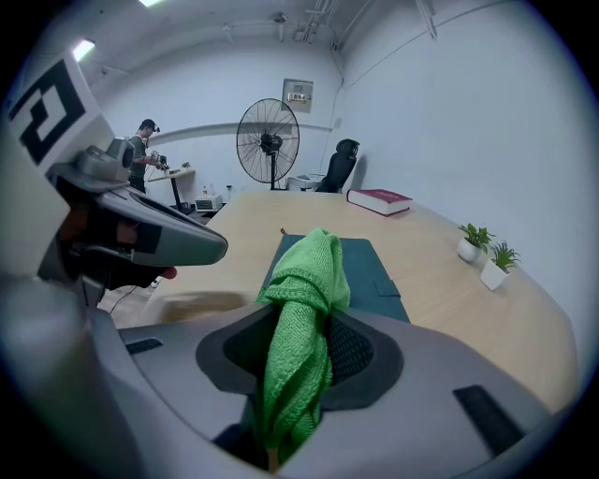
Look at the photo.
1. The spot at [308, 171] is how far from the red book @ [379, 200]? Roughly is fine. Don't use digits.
Eighty-three inches
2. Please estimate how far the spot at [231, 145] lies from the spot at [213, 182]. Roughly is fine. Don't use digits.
Twenty-nine inches
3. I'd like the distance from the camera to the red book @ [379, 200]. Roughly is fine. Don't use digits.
Seventeen inches
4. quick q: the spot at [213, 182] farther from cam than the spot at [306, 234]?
Yep
